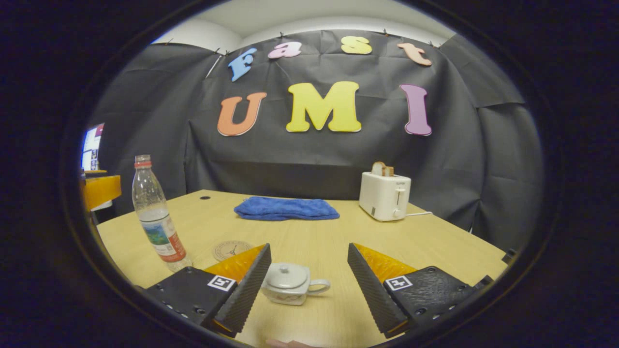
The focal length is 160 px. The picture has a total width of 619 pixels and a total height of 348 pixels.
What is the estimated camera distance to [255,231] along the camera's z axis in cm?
40.2

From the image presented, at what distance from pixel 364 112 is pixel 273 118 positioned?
451 millimetres

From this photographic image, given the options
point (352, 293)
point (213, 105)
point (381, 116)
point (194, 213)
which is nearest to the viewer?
point (352, 293)

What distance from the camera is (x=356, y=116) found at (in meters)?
0.651

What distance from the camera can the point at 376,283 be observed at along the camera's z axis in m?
0.073

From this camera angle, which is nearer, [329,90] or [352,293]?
[352,293]

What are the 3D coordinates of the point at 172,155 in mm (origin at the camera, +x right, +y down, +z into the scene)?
(-838, -234, 705)

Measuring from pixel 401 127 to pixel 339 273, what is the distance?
0.726 meters

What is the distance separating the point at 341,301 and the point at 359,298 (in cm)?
2.8

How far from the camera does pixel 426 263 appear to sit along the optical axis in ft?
0.734

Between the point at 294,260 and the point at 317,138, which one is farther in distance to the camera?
the point at 317,138

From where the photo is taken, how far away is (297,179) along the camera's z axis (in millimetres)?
776

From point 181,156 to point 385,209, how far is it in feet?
3.824

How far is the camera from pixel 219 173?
33.38 inches

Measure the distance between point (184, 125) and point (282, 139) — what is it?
706 millimetres

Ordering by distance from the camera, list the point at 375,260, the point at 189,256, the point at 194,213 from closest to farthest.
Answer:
1. the point at 375,260
2. the point at 189,256
3. the point at 194,213

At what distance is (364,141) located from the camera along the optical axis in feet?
2.183

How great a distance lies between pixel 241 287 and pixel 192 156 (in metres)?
1.102

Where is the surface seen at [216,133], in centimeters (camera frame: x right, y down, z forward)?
(-54.8, -38.0, 80.8)

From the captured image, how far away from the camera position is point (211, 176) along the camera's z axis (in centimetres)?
88.7

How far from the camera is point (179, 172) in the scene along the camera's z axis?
0.791 metres

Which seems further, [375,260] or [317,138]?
[317,138]

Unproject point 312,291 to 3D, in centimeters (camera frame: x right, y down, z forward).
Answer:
(0.8, 16.2, 17.8)
